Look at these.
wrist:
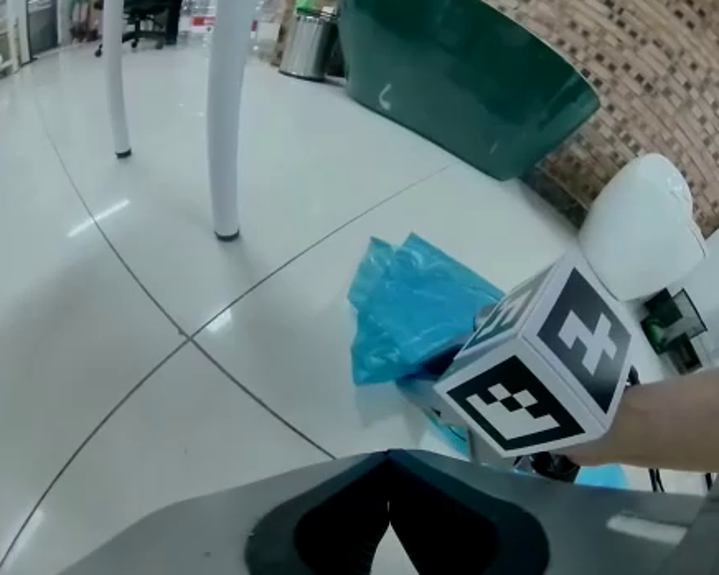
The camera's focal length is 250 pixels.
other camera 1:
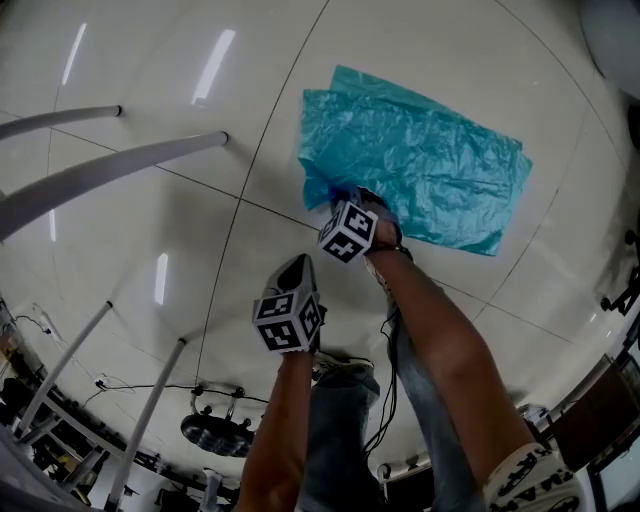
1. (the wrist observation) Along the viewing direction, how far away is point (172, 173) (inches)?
14.1 inches
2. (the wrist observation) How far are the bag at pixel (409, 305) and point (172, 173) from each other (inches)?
17.3 inches
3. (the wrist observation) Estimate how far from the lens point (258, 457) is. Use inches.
7.0 inches
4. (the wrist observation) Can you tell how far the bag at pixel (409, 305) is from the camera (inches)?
12.8 inches
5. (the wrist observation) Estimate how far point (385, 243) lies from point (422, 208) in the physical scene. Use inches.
7.4 inches
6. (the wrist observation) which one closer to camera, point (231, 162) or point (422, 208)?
point (231, 162)
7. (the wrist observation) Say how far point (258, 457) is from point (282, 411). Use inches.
1.8 inches
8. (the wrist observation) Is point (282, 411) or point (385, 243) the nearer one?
point (282, 411)
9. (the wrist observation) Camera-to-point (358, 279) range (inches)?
13.2 inches
